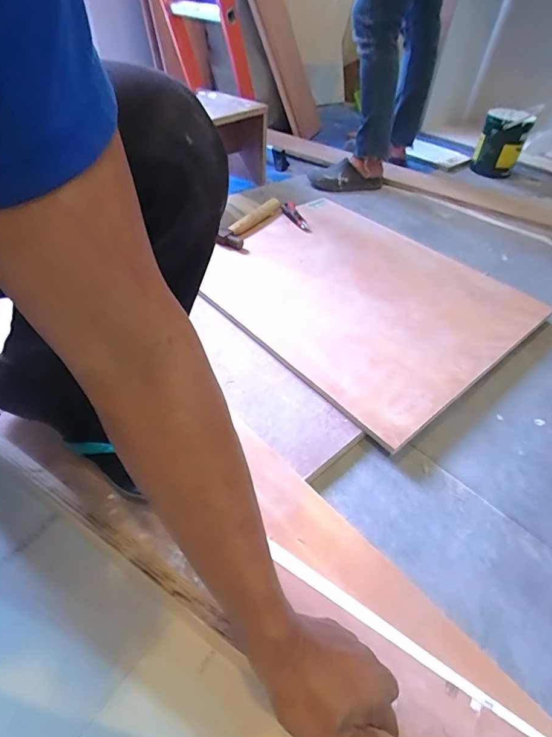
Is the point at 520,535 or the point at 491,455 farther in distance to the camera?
the point at 491,455

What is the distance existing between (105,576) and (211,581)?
0.242 metres

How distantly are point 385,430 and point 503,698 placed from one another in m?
0.351

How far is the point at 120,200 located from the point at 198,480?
6.81 inches

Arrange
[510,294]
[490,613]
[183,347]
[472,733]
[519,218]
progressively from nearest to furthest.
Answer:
[183,347], [472,733], [490,613], [510,294], [519,218]

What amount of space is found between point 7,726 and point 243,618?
10.77 inches

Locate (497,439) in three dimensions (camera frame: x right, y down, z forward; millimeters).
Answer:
(387, 124, 708)

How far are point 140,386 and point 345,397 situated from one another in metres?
0.514

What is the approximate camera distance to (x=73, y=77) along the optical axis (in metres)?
0.174

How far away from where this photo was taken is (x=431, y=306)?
89.1 cm

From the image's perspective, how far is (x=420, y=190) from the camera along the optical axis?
1494 mm

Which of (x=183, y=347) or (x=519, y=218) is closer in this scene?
(x=183, y=347)

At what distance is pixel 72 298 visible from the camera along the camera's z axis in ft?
0.679

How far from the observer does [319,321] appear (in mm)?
901

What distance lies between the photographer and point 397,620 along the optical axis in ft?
1.476

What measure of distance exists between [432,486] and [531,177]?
1.596 m

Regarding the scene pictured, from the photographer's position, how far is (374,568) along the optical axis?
487mm

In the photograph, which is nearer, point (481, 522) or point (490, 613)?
point (490, 613)

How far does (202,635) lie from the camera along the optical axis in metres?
0.432

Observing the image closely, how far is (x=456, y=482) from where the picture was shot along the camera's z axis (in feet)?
2.100

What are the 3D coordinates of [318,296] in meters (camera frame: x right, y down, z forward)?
(0.099, -0.166, 0.948)

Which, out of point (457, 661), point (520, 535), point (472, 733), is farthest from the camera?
point (520, 535)

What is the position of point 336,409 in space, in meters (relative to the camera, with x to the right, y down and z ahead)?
(0.107, 0.072, 0.714)
